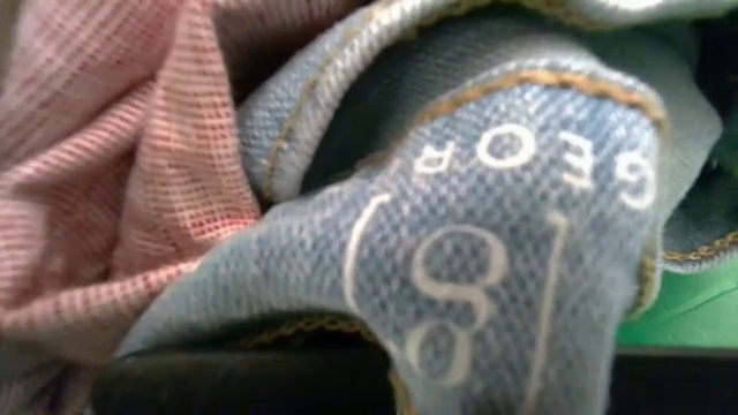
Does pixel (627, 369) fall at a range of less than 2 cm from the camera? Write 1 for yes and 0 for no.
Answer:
0
